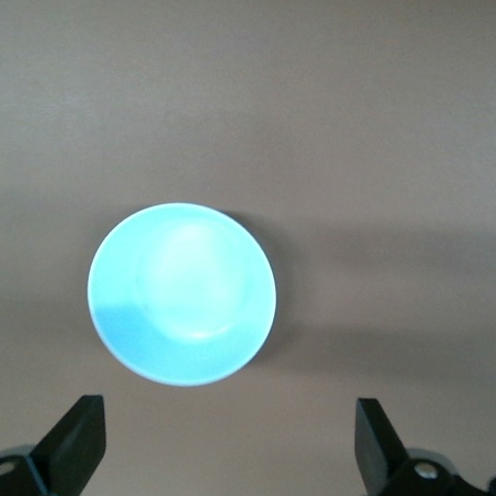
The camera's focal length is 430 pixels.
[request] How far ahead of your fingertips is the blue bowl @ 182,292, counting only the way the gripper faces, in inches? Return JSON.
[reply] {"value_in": 5.9}
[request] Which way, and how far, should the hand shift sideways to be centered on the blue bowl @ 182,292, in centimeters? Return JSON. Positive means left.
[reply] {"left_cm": 4.6}
